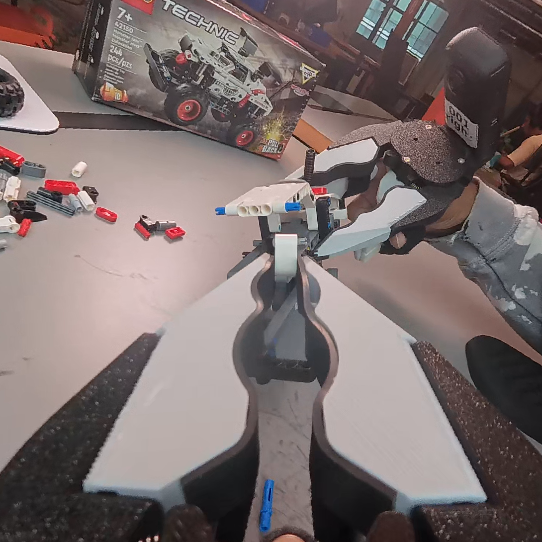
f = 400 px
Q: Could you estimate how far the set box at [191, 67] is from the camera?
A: 48.5 cm.
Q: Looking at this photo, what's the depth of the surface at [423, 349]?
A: 9.0 cm.
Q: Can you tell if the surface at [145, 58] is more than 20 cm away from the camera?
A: Yes.
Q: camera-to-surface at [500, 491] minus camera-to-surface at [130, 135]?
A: -39.1 cm.
